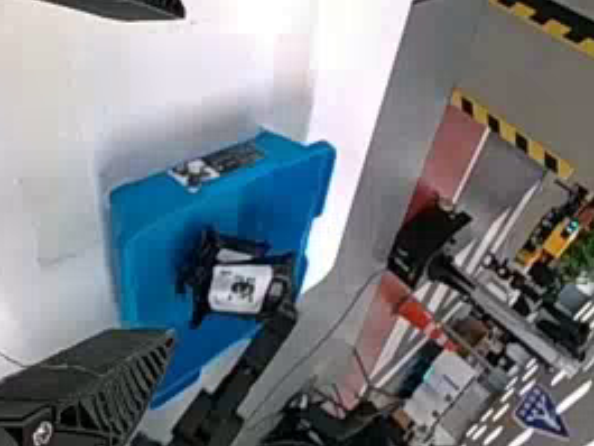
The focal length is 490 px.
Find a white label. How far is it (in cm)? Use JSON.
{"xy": [240, 281], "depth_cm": 49.5}
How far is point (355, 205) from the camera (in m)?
2.817
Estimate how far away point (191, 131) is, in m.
0.448
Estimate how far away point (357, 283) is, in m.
3.750
